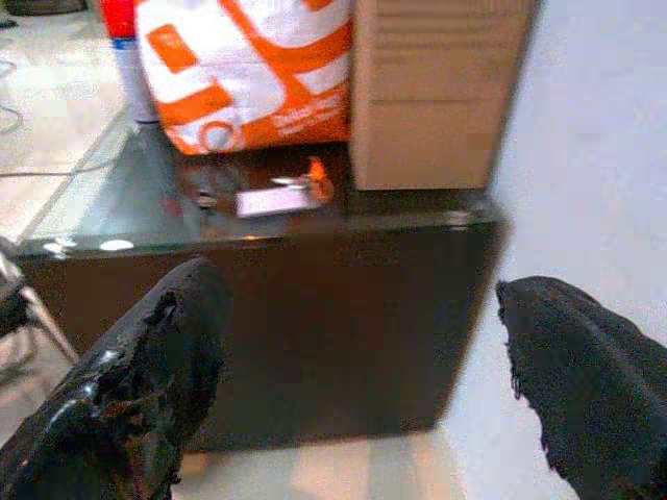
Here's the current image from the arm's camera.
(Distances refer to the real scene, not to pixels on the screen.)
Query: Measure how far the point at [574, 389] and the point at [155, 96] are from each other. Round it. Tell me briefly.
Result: Somewhere around 65 centimetres.
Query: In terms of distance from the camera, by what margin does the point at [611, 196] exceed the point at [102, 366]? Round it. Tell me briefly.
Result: 29 centimetres more distance.
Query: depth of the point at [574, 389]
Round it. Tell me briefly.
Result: 8 centimetres from the camera.
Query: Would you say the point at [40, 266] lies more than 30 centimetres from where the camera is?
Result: yes
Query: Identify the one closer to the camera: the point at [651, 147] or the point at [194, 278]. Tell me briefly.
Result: The point at [194, 278] is closer to the camera.
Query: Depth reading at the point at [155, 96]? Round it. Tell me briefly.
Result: I'd estimate 60 centimetres.
